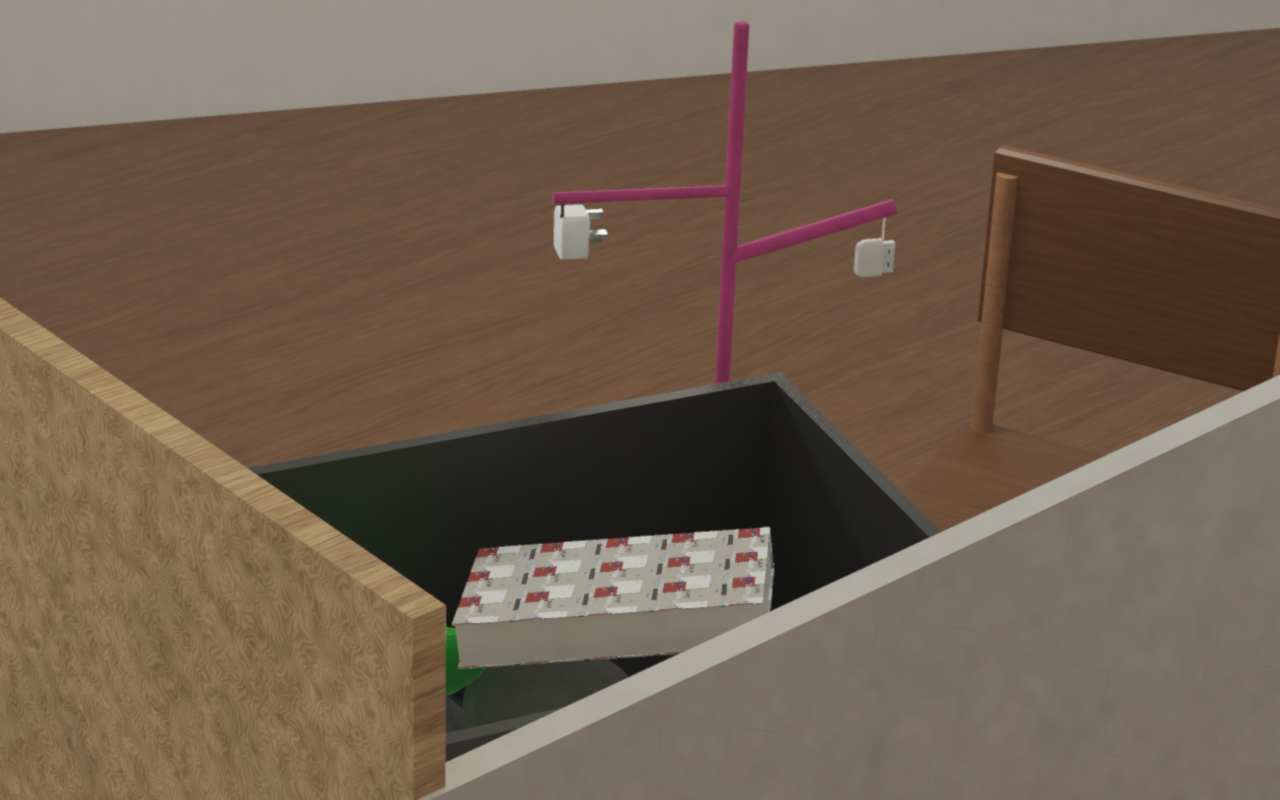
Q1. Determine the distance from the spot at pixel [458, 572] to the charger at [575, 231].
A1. 0.30m

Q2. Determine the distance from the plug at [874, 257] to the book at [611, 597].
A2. 0.51m

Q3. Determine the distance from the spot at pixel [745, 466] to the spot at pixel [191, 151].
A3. 3.33m

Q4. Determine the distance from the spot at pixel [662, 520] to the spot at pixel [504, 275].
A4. 2.74m

